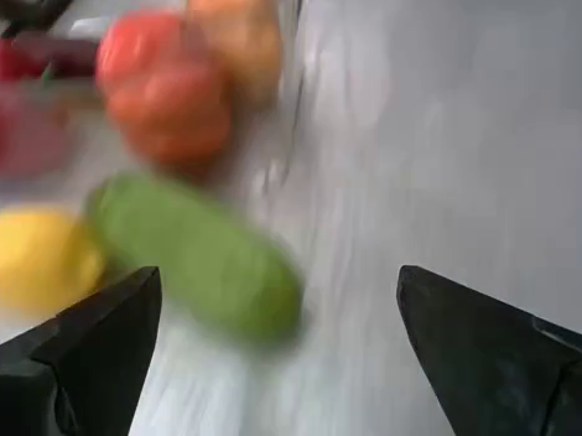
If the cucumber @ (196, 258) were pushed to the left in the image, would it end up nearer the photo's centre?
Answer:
no
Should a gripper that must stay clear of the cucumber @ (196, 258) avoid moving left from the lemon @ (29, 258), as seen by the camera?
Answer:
no
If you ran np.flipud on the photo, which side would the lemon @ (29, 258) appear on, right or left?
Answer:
left
